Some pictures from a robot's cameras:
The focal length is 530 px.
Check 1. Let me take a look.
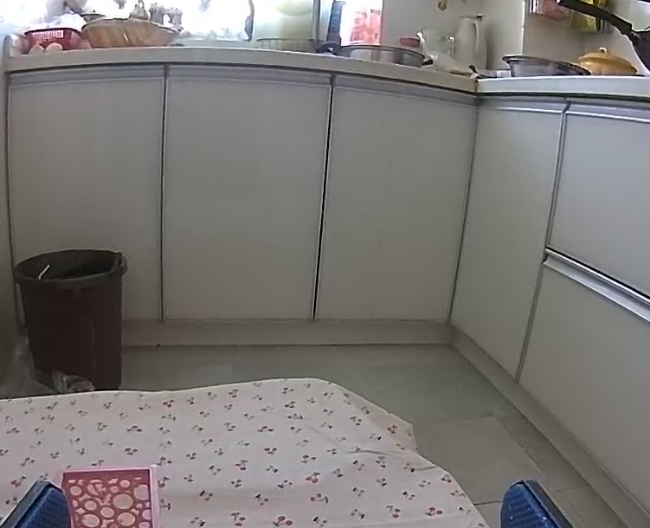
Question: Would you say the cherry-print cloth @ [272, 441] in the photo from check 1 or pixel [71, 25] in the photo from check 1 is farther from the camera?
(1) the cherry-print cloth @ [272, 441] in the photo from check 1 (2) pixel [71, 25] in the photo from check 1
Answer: 2

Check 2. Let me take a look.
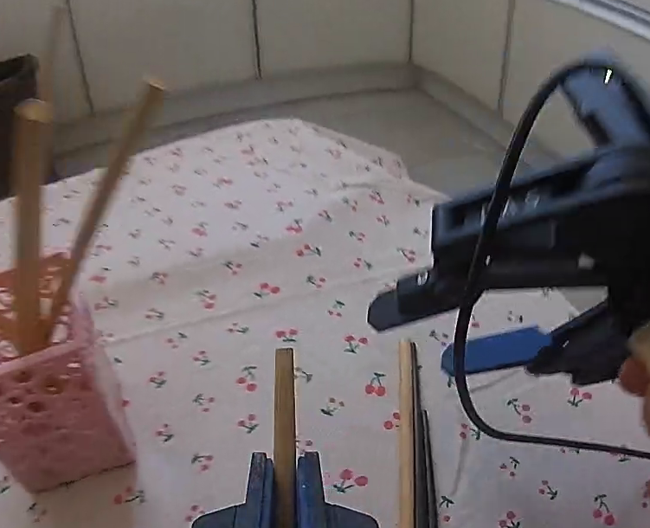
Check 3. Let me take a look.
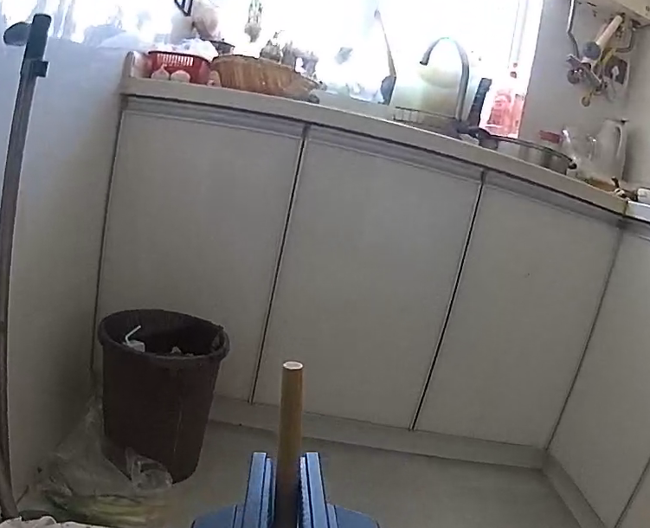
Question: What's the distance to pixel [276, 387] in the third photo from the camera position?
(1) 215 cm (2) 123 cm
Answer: 2

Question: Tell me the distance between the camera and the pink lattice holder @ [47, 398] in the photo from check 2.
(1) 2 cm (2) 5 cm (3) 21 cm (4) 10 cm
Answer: 3

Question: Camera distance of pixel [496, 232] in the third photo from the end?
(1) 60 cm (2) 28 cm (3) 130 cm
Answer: 3

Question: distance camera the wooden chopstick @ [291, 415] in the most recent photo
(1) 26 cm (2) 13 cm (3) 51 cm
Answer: 2

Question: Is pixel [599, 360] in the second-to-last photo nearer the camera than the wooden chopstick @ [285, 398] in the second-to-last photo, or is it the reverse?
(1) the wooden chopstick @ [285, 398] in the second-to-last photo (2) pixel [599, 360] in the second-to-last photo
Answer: 1

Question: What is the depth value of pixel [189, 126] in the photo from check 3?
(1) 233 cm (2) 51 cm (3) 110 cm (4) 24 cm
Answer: 3

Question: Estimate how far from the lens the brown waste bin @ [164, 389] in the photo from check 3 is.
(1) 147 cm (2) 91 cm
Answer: 2

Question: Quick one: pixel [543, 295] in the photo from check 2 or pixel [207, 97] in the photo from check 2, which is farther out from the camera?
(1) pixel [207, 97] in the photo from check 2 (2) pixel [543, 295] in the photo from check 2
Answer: 1

